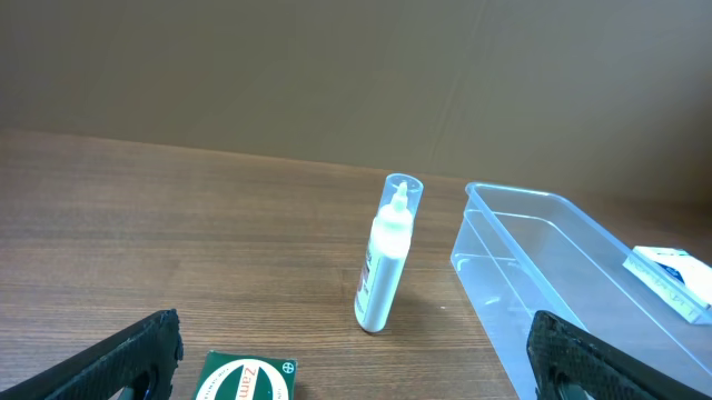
- A person facing the same way as the camera: which side of the white bottle at [392, 228] is the green pack at [238, 377] on for them, right or left?
- Left
- Does the green pack at [238, 377] sit sideways between the white bottle at [392, 228] and the image's left edge?
- Yes
- With y growing downward, would a filter keeping objects whose y is greater than the y of the green pack at [238, 377] keep the white bottle at [392, 228]?
- No
